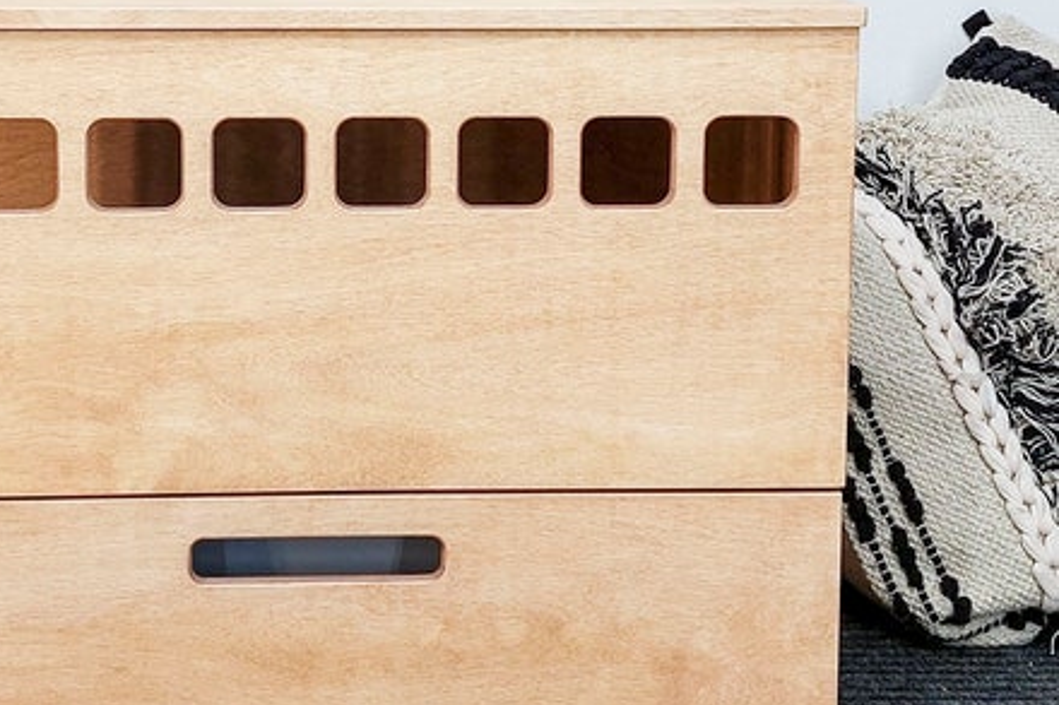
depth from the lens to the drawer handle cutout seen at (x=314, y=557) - 190 centimetres.
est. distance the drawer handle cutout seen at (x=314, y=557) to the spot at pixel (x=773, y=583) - 29 centimetres.
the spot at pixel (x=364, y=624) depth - 187 centimetres.
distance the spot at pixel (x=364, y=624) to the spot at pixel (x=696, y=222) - 32 centimetres.
